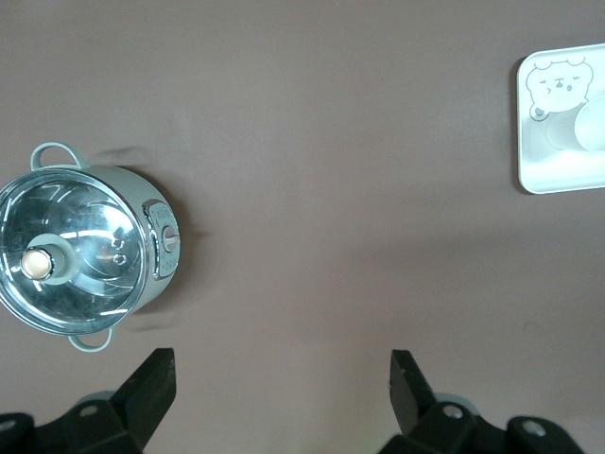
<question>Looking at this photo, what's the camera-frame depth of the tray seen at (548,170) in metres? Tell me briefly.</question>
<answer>0.597 m, roughly.</answer>
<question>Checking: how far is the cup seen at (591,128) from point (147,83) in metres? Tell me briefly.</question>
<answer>Best guess: 0.670 m.</answer>
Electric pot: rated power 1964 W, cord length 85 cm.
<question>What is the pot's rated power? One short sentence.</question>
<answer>The pot's rated power is 1964 W.</answer>
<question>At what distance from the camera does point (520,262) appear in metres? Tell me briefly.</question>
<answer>Roughly 0.628 m from the viewpoint.</answer>
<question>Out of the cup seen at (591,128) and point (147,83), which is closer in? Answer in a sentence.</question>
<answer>Pretty sure it's the cup seen at (591,128).</answer>
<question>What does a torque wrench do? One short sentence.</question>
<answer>It tightens a bolt or nut to a set torque.</answer>
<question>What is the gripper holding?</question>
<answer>Nothing</answer>
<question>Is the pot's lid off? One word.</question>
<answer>No</answer>
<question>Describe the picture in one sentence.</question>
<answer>A pale pot with a clear lid sits on the left of a plain brownish-grey surface, with a white tray bearing a bear drawing at the upper right and two black gripper fingers at the bottom.</answer>
